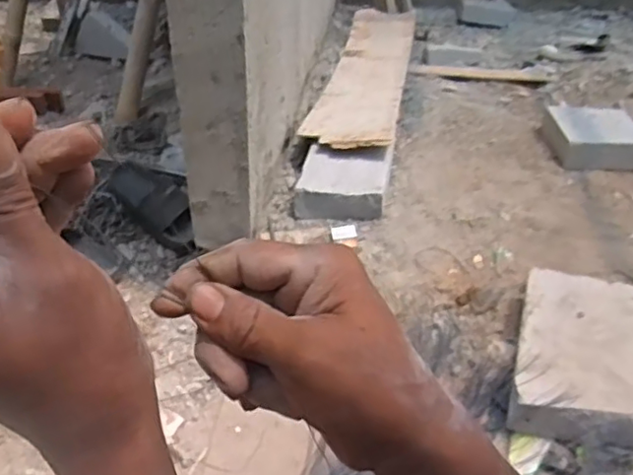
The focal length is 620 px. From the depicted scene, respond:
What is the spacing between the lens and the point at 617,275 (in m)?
1.188

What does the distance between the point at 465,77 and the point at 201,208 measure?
1214mm

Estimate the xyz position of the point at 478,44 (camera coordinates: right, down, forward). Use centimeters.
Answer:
(58.0, -68.9, 223.2)

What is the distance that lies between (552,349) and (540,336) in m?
0.030

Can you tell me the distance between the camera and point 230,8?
888mm

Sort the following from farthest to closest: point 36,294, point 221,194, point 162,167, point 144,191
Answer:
1. point 162,167
2. point 144,191
3. point 221,194
4. point 36,294

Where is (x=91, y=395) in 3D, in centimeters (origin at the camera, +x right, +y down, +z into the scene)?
(-7.9, 5.5, 21.3)

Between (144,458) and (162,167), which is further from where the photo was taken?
(162,167)

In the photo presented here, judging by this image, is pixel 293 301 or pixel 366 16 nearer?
pixel 293 301

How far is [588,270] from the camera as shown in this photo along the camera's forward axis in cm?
120.3

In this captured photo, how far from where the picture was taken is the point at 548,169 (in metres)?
1.483

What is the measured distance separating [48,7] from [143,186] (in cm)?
153.0

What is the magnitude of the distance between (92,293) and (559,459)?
0.830 meters

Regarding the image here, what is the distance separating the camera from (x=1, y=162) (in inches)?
8.30

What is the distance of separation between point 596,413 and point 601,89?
140.2 cm

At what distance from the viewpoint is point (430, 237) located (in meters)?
1.321

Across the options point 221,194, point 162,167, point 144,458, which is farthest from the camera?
point 162,167

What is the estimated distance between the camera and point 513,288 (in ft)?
3.857

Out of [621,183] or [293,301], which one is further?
[621,183]

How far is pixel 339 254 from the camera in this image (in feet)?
0.880

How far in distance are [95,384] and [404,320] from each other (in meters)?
0.943

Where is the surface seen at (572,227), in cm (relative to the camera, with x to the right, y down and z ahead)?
(53.4, -2.2, 131.2)

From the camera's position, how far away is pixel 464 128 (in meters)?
1.707
